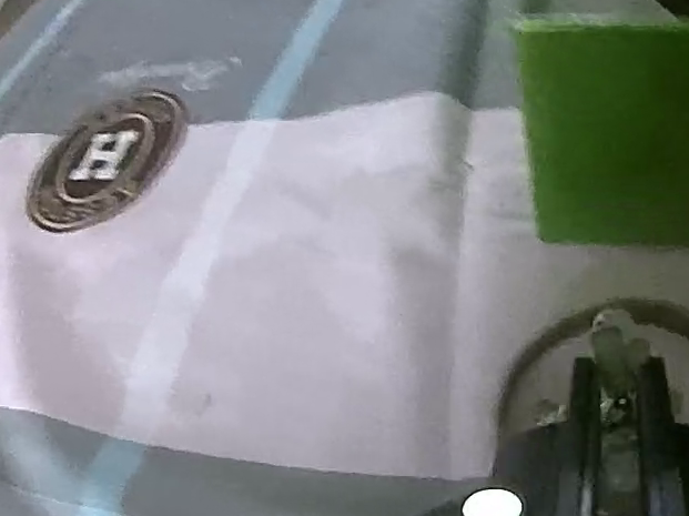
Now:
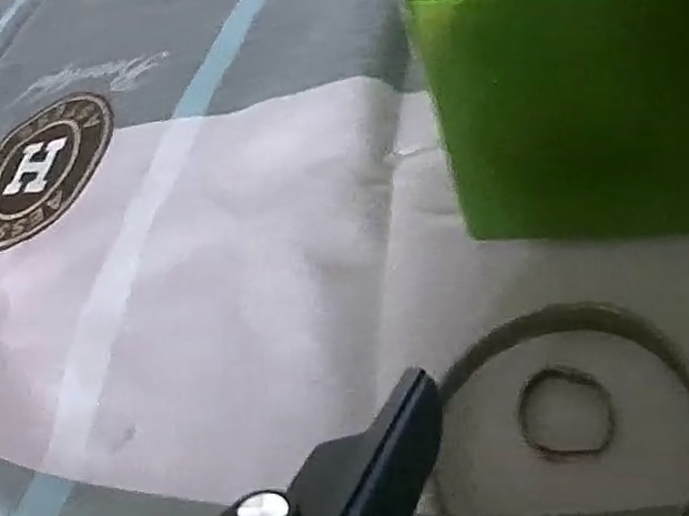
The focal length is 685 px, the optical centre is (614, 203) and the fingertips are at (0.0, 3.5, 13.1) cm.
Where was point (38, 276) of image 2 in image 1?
[111, 257]
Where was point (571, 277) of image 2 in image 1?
[629, 278]
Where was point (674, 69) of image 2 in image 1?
out of view
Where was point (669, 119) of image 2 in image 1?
out of view
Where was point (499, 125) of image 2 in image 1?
[581, 141]
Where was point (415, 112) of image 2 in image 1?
[484, 128]
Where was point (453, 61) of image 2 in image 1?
[539, 88]
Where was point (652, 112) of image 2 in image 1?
out of view
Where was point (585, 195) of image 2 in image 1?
[644, 209]
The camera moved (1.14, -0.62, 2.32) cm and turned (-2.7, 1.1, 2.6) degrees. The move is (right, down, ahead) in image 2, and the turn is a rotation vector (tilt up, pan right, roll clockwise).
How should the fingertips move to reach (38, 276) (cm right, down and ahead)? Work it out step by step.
In image 1: (111, 257)
Lens distortion: too large to triangulate
Depth ≈ 16.3 cm
Right of the camera ≈ -18.8 cm
Down from the camera ≈ 2.4 cm
Offset = (right, down, depth) − fingertips = (-18.8, 2.4, 16.3) − (0.0, 3.5, 13.1) = (-18.8, -1.1, 3.2) cm
Between the fingers? no
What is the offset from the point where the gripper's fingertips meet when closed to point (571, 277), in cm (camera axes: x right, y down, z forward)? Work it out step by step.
In image 1: (629, 278)
Lens distortion: small
With the camera's turn undone = (629, 278) rotated by (2.7, -1.1, -2.6) degrees = (618, 245)
Parallax in x = 618 − 571 = 47 px
Pixels from centre = 618 − 614 = 4 px
Depth = (focal length × move right − pixels from centre × move ahead) ÷ parallax = (685 × 1.14 − 4 × 2.32) ÷ 47 = (780.9 − 9.28) ÷ 47 = 771.62 ÷ 47 = 16.4 cm
Right of the camera = (x − centre x) × depth ÷ focal length = (571 − 614) × 16.4 ÷ 685 = -1.0 cm
Down from the camera = (y − centre y) × depth ÷ focal length = (277 − 203) × 16.4 ÷ 685 = 1.8 cm
Offset = (right, down, depth) − fingertips = (-1.0, 1.8, 16.4) − (0.0, 3.5, 13.1) = (-1.0, -1.7, 3.3) cm
Between the fingers? no
